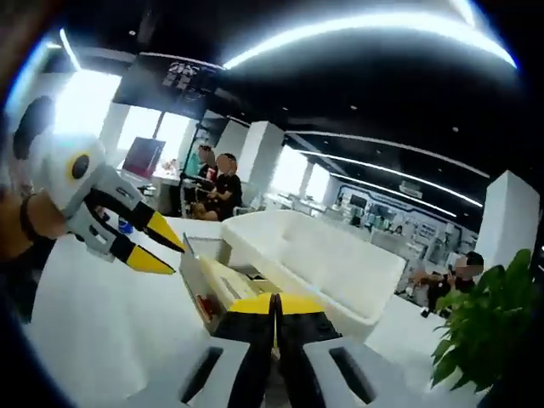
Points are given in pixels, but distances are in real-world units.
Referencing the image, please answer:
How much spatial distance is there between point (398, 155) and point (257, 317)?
418.0 cm

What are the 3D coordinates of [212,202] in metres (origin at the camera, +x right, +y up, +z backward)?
(-0.826, 0.103, -2.285)

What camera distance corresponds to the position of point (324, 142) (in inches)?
167.89

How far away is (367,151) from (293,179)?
2.166 m

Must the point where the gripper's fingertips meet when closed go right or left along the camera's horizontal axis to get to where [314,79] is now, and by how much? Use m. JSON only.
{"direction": "right", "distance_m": 0.567}

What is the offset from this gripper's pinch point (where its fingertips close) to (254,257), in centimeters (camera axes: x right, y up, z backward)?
(-3.4, 0.4, -6.4)

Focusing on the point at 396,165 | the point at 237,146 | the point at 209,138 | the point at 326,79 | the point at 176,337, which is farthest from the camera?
the point at 237,146

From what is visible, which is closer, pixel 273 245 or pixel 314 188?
pixel 273 245

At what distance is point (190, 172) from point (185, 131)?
2481 millimetres

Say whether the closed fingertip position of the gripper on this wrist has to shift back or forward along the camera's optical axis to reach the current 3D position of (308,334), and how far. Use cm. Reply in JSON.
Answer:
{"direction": "back", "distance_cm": 6.4}

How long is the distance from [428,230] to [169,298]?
5.589 meters

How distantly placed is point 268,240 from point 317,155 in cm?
485.2

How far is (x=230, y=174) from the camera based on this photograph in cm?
223.8

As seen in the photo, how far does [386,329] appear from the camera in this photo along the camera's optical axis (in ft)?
1.271

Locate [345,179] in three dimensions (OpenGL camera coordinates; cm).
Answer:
(213.2, 93.2, -510.6)

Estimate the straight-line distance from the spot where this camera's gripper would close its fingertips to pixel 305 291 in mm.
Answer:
27

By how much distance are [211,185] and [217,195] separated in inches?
6.73

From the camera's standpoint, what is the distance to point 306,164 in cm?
486.1

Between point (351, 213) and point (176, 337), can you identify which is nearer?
point (176, 337)

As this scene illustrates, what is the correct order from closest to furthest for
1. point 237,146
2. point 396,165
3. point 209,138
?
1. point 209,138
2. point 396,165
3. point 237,146

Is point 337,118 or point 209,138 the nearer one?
point 209,138

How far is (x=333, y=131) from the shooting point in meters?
3.458

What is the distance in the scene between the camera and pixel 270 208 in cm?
343.0

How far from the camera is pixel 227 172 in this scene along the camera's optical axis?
2207mm

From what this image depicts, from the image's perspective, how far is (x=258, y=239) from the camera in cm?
29.5

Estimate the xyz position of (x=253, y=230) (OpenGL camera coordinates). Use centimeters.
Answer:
(-3.4, -3.3, -28.7)

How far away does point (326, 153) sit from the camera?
4.752m
